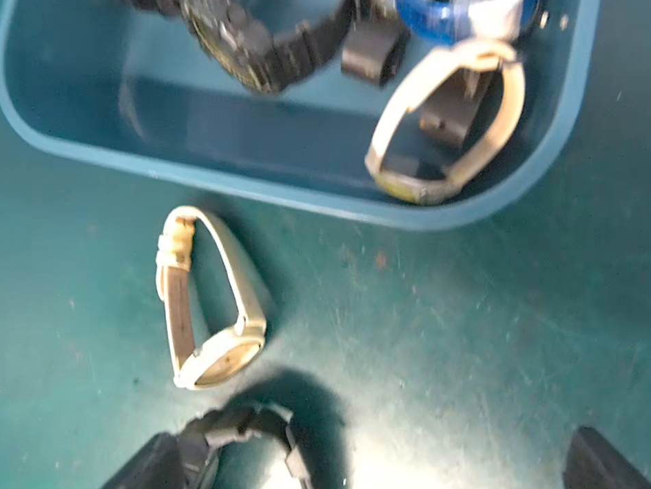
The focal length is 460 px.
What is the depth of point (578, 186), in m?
0.197
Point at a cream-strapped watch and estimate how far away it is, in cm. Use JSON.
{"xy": [213, 362], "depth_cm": 19.6}
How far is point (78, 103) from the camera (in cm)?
23.4
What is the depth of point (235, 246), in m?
0.228
